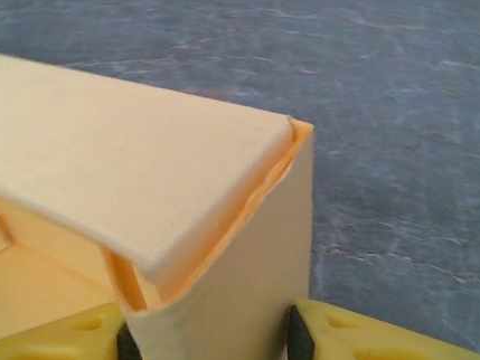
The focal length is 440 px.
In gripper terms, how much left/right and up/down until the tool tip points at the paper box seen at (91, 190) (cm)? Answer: 2.0 centimetres to the left; 3.7 centimetres up
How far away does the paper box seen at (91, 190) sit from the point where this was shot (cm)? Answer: 7.0 centimetres
